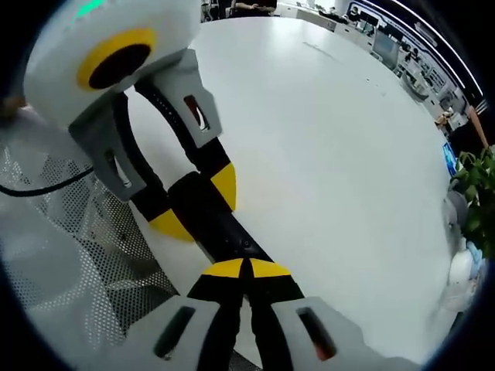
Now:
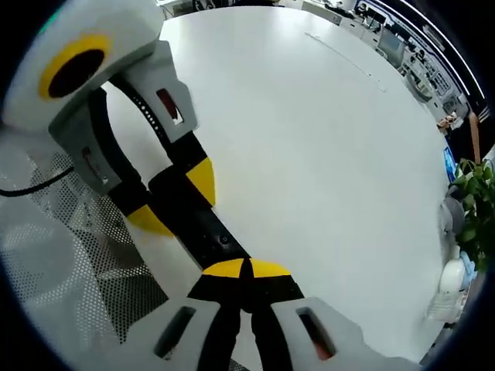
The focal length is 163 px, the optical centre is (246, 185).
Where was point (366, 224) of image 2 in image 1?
[377, 224]
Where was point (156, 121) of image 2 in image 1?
[183, 127]
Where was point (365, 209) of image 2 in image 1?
[375, 210]
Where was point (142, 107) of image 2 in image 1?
[169, 113]
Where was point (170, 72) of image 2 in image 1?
[197, 80]
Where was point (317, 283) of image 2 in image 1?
[335, 282]
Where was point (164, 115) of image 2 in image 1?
[191, 121]
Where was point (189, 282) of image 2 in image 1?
hidden
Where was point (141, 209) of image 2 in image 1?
[165, 213]
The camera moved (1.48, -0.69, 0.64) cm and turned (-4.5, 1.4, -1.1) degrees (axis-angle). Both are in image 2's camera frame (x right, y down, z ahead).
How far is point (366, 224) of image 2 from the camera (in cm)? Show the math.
Match in image 1: (377, 224)
Lens distortion: too large to triangulate
Depth ≈ 15.2 cm
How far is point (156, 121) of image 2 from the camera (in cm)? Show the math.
Match in image 1: (183, 127)
Lens distortion: too large to triangulate
Depth ≈ 8.6 cm
